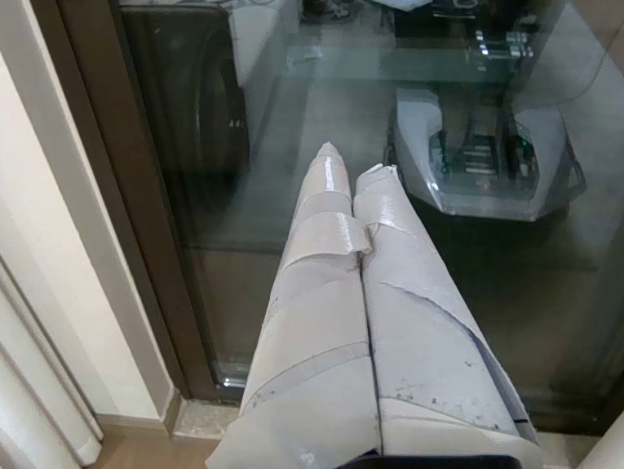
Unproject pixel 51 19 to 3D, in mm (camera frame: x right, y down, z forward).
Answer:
(-330, -272, 655)

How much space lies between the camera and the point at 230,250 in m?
0.998

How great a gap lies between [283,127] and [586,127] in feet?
1.446

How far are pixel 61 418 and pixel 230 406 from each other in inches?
17.31

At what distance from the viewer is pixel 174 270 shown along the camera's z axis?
1.012 m

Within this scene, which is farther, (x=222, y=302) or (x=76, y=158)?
(x=222, y=302)

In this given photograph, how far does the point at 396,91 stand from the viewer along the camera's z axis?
28.84 inches

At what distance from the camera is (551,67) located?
69.5 cm

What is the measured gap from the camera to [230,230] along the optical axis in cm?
95.6

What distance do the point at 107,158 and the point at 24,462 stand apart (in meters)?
0.630

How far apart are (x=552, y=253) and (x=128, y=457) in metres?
1.068

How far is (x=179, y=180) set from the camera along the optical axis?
87.8 centimetres

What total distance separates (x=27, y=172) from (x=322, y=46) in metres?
0.439

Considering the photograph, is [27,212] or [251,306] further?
[251,306]

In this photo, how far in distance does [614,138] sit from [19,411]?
107.9cm

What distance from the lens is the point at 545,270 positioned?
969 mm

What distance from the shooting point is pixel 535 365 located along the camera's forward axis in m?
1.186

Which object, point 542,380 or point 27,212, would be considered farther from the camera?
point 542,380

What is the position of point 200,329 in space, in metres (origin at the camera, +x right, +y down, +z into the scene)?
(-0.245, 0.211, 1.157)

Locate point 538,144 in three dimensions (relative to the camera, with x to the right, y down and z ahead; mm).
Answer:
(337, -133, 781)

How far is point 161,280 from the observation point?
1.035m
